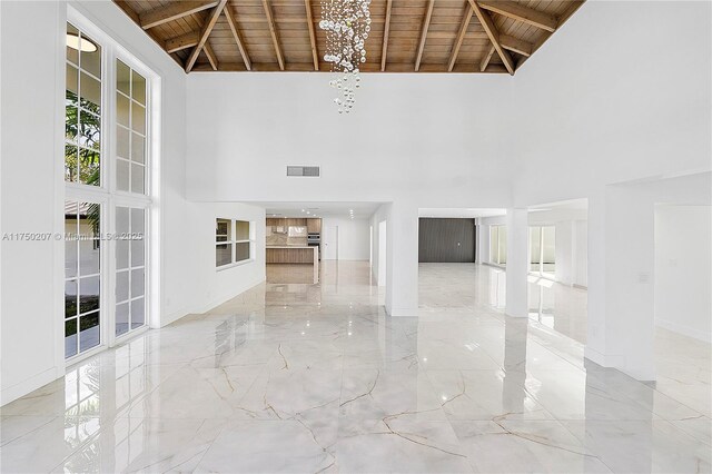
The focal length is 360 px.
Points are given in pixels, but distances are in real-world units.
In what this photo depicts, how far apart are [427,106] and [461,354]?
175 inches

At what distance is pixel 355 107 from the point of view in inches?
267

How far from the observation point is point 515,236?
676 cm

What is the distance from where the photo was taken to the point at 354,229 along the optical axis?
1892cm

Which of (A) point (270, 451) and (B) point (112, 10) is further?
(B) point (112, 10)

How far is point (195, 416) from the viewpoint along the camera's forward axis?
313 centimetres

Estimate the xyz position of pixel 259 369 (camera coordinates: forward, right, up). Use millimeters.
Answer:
(4199, -1112, -1536)

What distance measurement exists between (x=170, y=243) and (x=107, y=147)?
1.90m

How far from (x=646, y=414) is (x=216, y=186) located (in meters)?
6.78

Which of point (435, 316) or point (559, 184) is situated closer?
point (559, 184)

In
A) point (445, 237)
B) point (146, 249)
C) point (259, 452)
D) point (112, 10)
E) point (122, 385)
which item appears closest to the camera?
point (259, 452)

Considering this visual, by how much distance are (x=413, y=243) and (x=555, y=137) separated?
283cm

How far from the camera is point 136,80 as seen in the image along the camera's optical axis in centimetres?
566

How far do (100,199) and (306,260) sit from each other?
1190 cm

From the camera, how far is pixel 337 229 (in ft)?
62.1

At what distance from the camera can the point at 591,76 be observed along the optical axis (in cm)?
460

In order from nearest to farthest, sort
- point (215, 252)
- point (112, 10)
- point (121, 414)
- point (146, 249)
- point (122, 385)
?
point (121, 414) → point (122, 385) → point (112, 10) → point (146, 249) → point (215, 252)

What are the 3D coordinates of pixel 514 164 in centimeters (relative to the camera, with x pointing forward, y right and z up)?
(667, 291, 134)

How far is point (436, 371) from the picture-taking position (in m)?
4.21

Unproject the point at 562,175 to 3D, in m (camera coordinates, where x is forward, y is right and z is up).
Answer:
(5.27, 2.99, 0.89)

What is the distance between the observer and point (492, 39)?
599cm

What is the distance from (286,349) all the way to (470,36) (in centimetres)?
597
